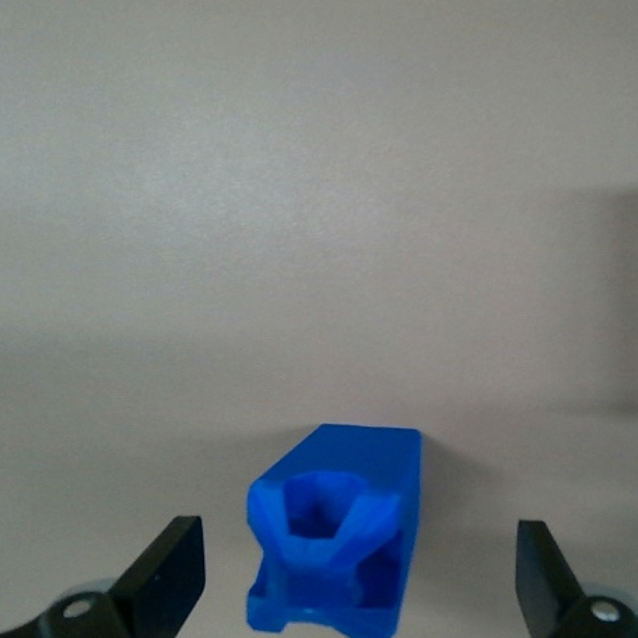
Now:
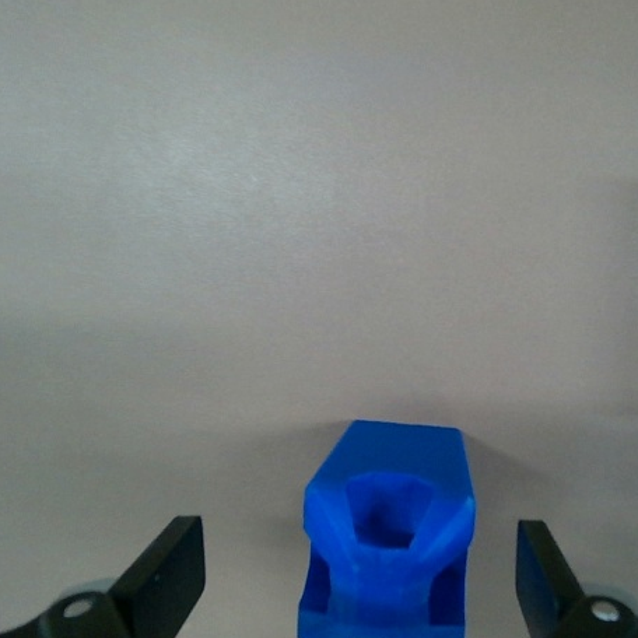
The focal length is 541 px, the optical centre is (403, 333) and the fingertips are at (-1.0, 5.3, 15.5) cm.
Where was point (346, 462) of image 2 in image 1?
[295, 462]
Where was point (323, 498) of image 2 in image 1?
[263, 495]
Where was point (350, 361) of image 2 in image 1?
[316, 369]
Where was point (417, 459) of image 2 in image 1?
[360, 459]
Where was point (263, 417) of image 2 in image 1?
[239, 423]
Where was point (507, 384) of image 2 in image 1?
[462, 386]
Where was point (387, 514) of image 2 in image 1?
[327, 509]
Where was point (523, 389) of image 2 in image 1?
[478, 390]
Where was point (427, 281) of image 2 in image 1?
[383, 292]
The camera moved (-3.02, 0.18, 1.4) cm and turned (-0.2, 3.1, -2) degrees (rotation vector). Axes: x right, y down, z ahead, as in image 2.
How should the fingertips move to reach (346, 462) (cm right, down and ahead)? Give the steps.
Same point in image 1: (295, 462)
Lens distortion: small
With the camera's turn undone = (295, 462) rotated by (0.2, -3.1, 2) degrees = (260, 457)
Shift in x = 260 - 346 = -86 px
Pixels from centre = 260 - 403 = -143 px
Depth = (focal length * move right - pixels from centre * move ahead) / shift = (541 * (-3.02) - (-143) * 1.4) / (-86) = (-1633.82 - (-200.2)) / (-86) = -1433.62 / (-86) = 16.7 cm
Right of the camera = (x - centre x) * depth / focal length = (346 - 403) * 16.7 / 541 = -1.8 cm
Down from the camera = (y - centre y) * depth / focal length = (462 - 333) * 16.7 / 541 = 4.0 cm
Offset = (right, down, depth) - fingertips = (-1.8, 4.0, 16.7) - (-1.0, 5.3, 15.5) = (-0.8, -1.3, 1.2) cm
Is that point where the fingertips would close? maybe
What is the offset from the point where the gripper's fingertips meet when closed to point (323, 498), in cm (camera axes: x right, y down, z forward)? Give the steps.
Same point in image 1: (263, 495)
Lens distortion: small
With the camera's turn undone = (263, 495) rotated by (0.2, -3.1, 2) degrees = (226, 490)
Shift in x = 226 - 323 = -97 px
Pixels from centre = 226 - 403 = -177 px
Depth = (focal length * move right - pixels from centre * move ahead) / shift = (541 * (-3.02) - (-177) * 1.4) / (-97) = (-1633.82 - (-247.8)) / (-97) = -1386.02 / (-97) = 14.3 cm
Right of the camera = (x - centre x) * depth / focal length = (323 - 403) * 14.3 / 541 = -2.1 cm
Down from the camera = (y - centre y) * depth / focal length = (498 - 333) * 14.3 / 541 = 4.4 cm
Offset = (right, down, depth) - fingertips = (-2.1, 4.4, 14.3) - (-1.0, 5.3, 15.5) = (-1.1, -0.9, -1.2) cm
Is that point where the fingertips would close? maybe
